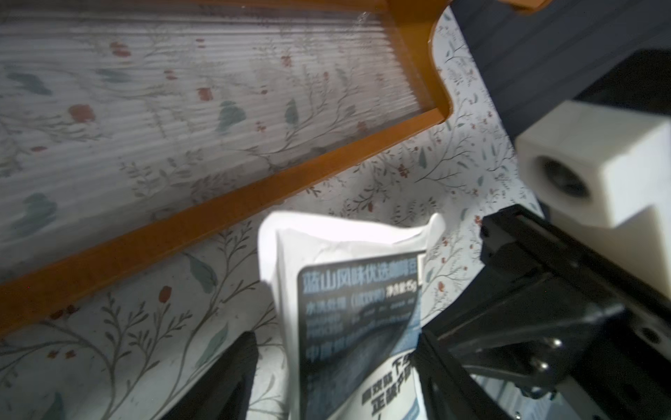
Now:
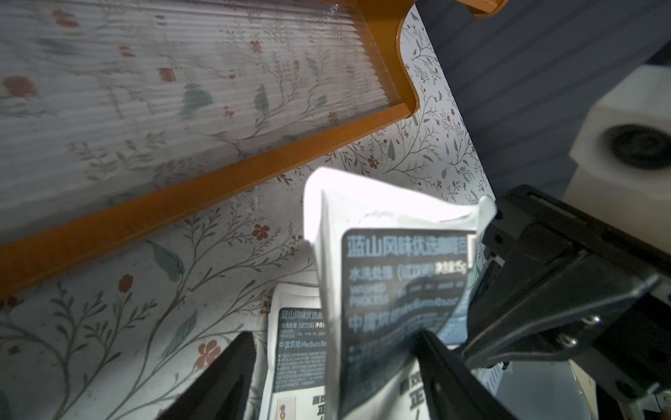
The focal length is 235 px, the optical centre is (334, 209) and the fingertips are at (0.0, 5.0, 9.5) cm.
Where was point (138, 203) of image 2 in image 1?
[177, 218]
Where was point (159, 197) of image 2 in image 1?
[195, 212]
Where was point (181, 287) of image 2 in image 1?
[215, 298]
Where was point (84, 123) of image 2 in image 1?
[133, 144]
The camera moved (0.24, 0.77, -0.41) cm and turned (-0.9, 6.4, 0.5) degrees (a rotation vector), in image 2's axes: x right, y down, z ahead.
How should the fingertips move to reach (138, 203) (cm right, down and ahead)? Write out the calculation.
Match in image 1: (177, 218)
Lens distortion: small, but non-square pixels can throw off triangulation
Depth: about 13.7 cm
Right of the camera = (x - centre x) * depth / focal length = (138 - 334) * 13.7 / 235 = -11.4 cm
Down from the camera = (y - centre y) * depth / focal length = (203 - 209) * 13.7 / 235 = -0.3 cm
From the fingertips = (right, down, depth) - fingertips = (-11.4, -0.3, 13.7) - (0.0, 5.0, 9.5) = (-11.4, -5.3, 4.2) cm
Is that point where the fingertips would close? no
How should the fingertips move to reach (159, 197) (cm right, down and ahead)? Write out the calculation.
Match in image 1: (195, 212)
Lens distortion: small
Without the rotation = (195, 212) rotated by (0.9, -6.4, -0.5) degrees = (157, 210)
Parallax in y = 210 - 197 = 13 px
Pixels from centre = 210 - 209 = 1 px
Depth = (focal length * move down - pixels from centre * move ahead) / parallax = (235 * 0.77 - 1 * (-0.41)) / 13 = (180.95 - (-0.41)) / 13 = 181.36 / 13 = 14.0 cm
Right of the camera = (x - centre x) * depth / focal length = (159 - 334) * 14.0 / 235 = -10.4 cm
Down from the camera = (y - centre y) * depth / focal length = (197 - 209) * 14.0 / 235 = -0.7 cm
From the fingertips = (right, down, depth) - fingertips = (-10.4, -0.7, 14.0) - (0.0, 5.0, 9.5) = (-10.4, -5.7, 4.5) cm
Is that point where the fingertips would close? no
